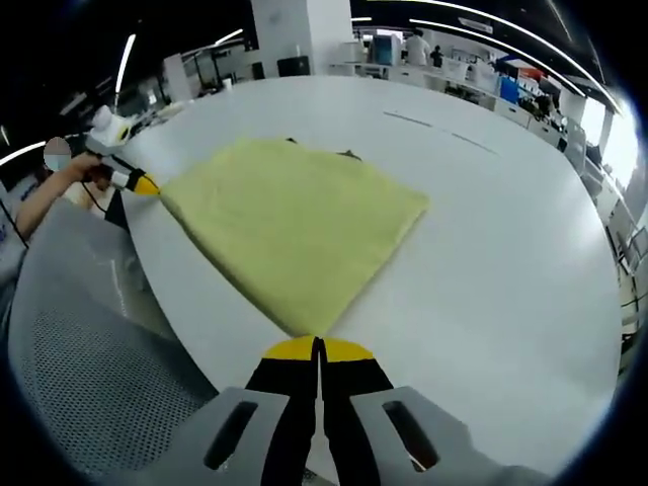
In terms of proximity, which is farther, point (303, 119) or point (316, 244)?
point (303, 119)

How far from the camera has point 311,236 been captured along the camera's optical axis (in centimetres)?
20.1

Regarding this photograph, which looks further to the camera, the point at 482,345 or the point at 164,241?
the point at 164,241

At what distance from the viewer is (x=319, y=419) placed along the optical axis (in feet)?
0.360

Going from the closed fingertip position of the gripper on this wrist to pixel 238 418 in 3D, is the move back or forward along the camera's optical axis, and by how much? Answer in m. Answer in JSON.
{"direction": "back", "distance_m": 0.080}

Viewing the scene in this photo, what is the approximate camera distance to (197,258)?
0.204 metres

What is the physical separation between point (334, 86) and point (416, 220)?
790 millimetres

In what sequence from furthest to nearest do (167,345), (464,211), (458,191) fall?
(458,191)
(464,211)
(167,345)

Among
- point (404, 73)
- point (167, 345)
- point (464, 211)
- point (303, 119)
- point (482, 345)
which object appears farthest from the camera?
point (404, 73)

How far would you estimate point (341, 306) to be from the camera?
0.156 m

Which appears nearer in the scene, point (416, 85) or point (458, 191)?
point (458, 191)

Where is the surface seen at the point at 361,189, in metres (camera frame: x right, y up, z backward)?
(0.048, 0.063, -0.239)

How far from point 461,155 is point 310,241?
0.322 m

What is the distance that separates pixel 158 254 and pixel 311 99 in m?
0.613

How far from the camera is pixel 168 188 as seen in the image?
296 millimetres

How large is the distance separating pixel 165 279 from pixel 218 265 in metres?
0.072

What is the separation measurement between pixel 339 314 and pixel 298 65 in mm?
2862

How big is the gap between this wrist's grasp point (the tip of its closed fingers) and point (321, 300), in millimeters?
37

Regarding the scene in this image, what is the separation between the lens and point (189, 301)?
17.2cm

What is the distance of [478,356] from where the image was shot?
0.384 ft

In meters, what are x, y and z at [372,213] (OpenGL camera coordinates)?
(0.053, 0.032, -0.213)

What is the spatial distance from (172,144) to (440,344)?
2.531 ft

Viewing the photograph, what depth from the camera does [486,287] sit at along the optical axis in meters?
0.153

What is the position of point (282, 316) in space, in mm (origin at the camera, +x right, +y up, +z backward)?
(-29, -55, -156)

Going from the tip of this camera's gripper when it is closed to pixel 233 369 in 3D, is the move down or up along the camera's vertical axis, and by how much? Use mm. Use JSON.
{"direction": "down", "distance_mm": 39}

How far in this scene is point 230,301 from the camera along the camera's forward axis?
0.171 metres

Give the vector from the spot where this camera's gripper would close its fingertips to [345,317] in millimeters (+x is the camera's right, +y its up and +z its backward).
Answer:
(8, 0, -28)
